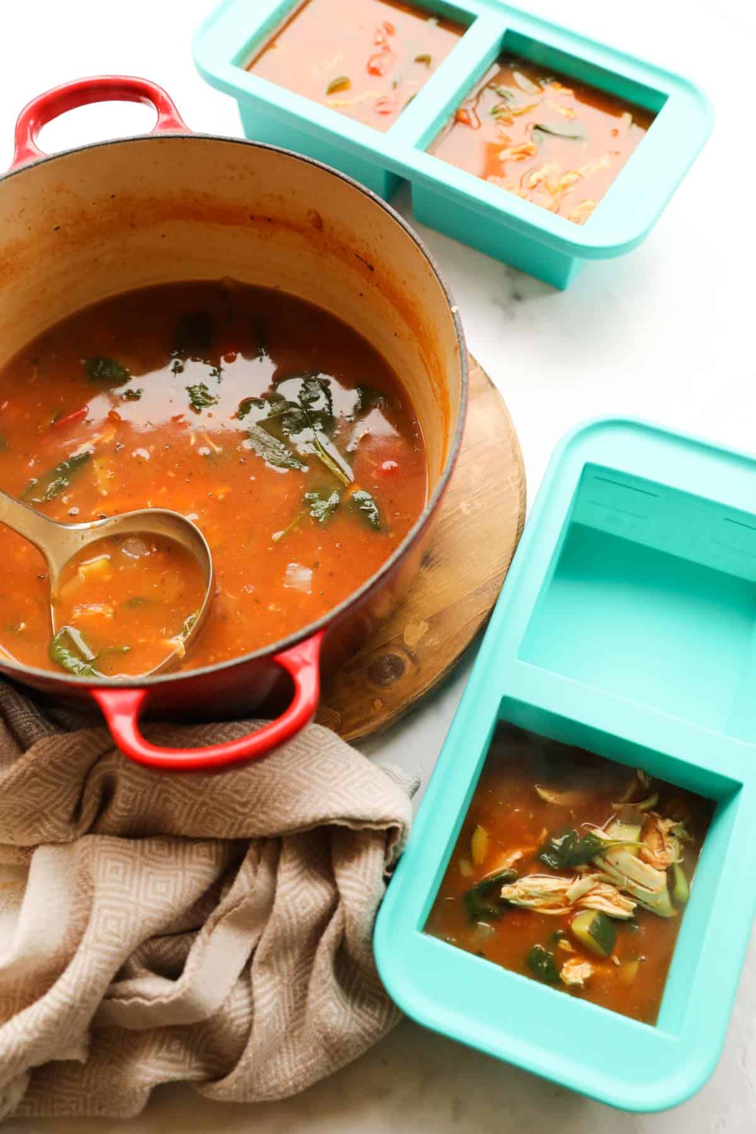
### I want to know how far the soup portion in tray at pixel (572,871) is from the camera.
about 841 millimeters

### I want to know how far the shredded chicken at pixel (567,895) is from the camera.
about 831 millimeters

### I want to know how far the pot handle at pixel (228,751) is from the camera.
about 721 millimeters

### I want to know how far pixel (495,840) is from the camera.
about 846 millimeters

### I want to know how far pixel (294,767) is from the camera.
about 812 millimeters

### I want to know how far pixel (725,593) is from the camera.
about 917 millimeters

